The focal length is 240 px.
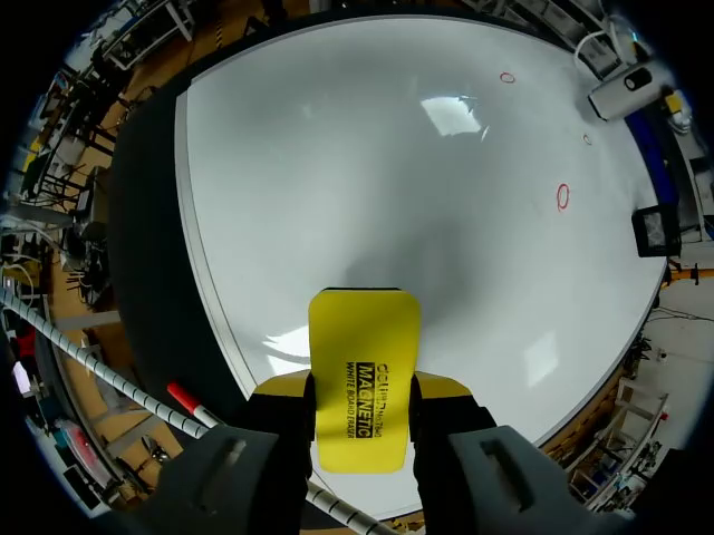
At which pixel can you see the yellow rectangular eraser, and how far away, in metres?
(367,369), 0.093 metres

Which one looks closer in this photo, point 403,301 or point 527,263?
point 403,301

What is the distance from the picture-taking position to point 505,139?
0.168 metres

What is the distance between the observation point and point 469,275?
0.164 m

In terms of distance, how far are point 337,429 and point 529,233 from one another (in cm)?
20.5

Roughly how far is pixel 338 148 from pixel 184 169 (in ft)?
0.494

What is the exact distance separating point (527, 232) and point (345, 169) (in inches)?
6.35

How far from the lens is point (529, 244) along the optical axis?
0.166 m

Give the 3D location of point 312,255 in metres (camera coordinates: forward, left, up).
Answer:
(0.162, 0.035, 0.012)

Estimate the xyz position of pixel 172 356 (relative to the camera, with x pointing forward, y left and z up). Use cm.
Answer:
(16.1, 18.4, -8.0)

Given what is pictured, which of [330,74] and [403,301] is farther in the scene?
[330,74]

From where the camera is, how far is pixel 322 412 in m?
0.092

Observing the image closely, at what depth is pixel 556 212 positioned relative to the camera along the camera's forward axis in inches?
6.61

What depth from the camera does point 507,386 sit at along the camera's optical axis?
0.164 metres

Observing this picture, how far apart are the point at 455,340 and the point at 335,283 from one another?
3.92 inches

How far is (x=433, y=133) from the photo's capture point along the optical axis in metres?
0.166

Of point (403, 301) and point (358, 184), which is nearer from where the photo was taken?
point (403, 301)

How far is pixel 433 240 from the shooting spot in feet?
0.538
